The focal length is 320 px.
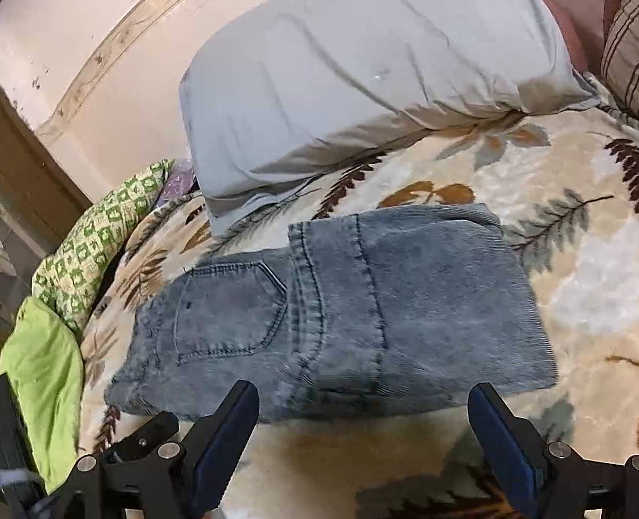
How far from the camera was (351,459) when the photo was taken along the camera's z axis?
196 millimetres

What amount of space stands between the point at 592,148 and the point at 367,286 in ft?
1.088

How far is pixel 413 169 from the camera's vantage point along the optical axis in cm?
39.2

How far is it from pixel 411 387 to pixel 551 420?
9.8cm

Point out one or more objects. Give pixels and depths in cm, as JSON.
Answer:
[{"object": "grey pillow", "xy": [375, 58], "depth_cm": 37.4}, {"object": "pants", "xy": [334, 317], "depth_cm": 27.6}, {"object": "back pocket", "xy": [230, 309], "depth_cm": 32.4}]

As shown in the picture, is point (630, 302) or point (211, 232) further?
point (211, 232)

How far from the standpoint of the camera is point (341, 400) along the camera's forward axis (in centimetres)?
20.2

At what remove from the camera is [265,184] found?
47.8 centimetres

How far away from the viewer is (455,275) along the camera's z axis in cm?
23.6

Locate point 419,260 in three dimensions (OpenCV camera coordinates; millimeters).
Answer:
(81, 0, 254)

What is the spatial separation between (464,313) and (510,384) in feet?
0.227

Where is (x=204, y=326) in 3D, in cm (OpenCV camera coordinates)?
(-12.3, 6.7, 31.8)

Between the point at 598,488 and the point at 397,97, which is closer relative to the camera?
the point at 598,488

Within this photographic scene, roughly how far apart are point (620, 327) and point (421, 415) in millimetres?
166

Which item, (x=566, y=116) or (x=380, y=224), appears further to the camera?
(x=566, y=116)

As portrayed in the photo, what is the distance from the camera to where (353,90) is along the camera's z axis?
0.393 meters

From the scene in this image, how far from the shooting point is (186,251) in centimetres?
55.9

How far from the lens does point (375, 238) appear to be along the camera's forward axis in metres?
0.268
